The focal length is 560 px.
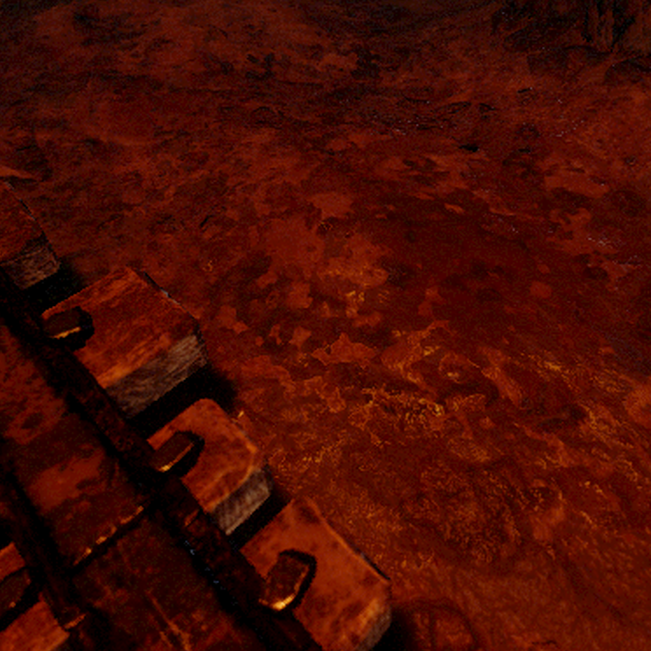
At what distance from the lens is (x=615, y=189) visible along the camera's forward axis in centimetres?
126

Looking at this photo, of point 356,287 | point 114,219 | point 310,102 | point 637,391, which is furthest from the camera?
point 310,102

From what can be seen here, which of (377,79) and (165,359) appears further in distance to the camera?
(377,79)

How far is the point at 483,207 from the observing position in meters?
1.28

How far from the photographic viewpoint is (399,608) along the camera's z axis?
0.82m

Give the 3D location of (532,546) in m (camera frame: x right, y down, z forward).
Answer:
(0.29, 0.30, 0.81)

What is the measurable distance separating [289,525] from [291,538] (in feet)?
0.04

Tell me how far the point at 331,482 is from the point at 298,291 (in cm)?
43

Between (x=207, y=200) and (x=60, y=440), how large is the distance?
98 centimetres

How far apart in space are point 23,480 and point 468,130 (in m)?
1.38

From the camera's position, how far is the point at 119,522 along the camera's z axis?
56 centimetres

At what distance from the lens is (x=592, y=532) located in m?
0.83

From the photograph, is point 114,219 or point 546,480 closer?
point 546,480

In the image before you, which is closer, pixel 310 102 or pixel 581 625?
pixel 581 625

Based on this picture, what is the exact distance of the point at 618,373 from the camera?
0.96 meters

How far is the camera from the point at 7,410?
650 millimetres

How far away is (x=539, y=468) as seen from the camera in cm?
89

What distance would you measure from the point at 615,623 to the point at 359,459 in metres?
0.40

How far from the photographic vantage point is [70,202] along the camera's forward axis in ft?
5.22

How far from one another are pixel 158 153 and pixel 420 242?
93 centimetres

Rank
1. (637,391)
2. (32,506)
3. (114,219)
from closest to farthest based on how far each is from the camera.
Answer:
(32,506) → (637,391) → (114,219)

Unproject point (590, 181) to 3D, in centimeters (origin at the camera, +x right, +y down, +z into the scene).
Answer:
(64, -35, 127)

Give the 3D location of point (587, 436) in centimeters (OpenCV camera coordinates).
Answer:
(41, 17, 89)
